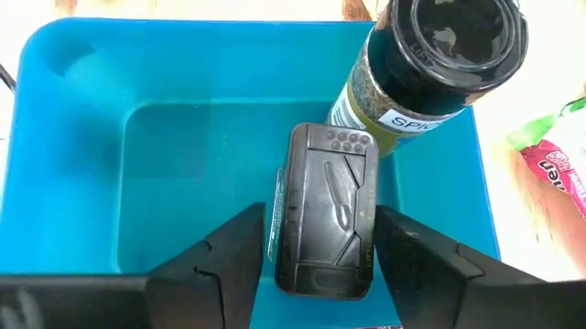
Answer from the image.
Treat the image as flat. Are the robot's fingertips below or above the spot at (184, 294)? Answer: Above
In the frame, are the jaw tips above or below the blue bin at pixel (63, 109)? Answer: Below
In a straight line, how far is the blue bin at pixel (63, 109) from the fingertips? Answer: Approx. 126 mm
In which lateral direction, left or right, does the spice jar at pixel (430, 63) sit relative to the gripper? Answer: Right
